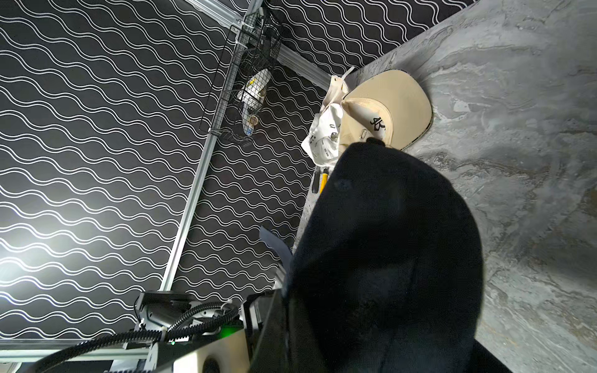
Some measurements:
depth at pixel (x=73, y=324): 57.9 centimeters
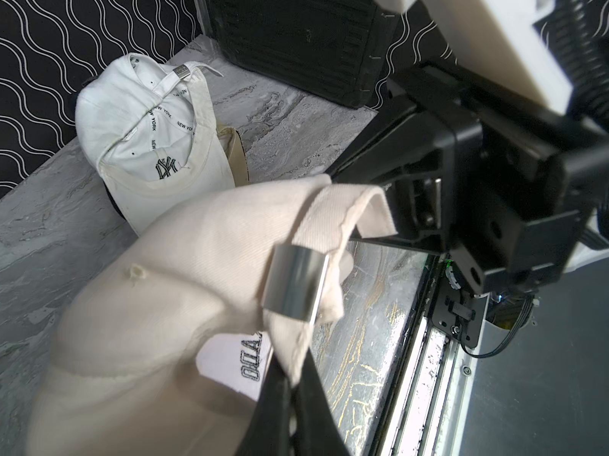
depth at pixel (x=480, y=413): 36.9 centimeters
